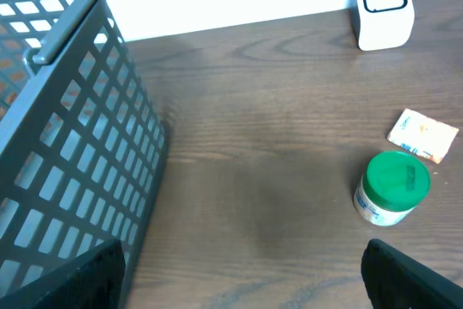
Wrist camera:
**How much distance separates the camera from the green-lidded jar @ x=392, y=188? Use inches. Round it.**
about 12 inches

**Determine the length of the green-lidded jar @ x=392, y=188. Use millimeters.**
about 97 millimeters

